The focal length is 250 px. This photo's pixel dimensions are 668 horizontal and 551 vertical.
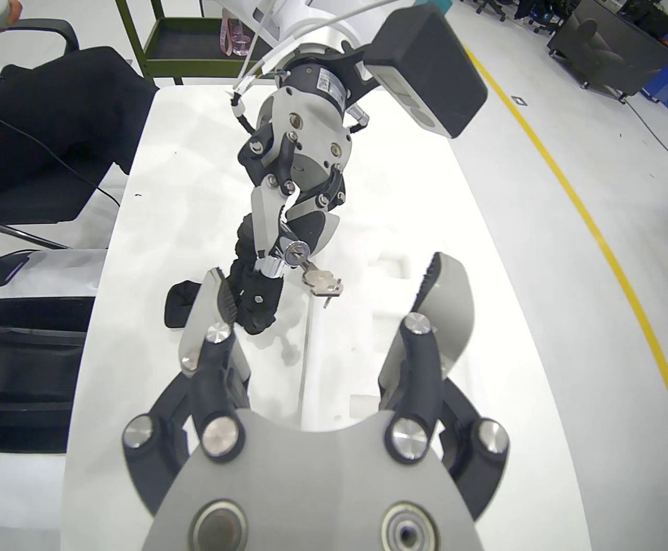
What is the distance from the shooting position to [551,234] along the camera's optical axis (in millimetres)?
1274

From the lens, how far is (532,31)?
2.716 m

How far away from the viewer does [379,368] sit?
0.288 m

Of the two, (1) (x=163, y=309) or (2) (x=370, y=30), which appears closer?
(2) (x=370, y=30)

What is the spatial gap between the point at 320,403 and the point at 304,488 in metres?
0.238

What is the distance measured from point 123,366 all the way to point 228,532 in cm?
33.9

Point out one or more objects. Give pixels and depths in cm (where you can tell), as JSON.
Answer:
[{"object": "green cart", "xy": [172, 47], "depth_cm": 82.6}, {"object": "key", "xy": [323, 282]}]

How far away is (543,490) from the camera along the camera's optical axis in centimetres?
27.3

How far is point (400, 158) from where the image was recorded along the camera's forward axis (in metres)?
0.474

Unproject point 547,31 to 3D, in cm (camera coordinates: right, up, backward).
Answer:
(294.0, 308.2, -278.3)

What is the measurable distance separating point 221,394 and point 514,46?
388.1 cm

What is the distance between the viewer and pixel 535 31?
8.734ft

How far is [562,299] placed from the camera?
3.640 ft

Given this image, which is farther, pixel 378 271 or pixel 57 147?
pixel 57 147

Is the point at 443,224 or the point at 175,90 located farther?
the point at 175,90

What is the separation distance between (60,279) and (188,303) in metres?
0.470

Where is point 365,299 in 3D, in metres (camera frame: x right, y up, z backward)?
(0.052, -0.041, -0.318)

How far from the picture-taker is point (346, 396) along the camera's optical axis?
273 millimetres
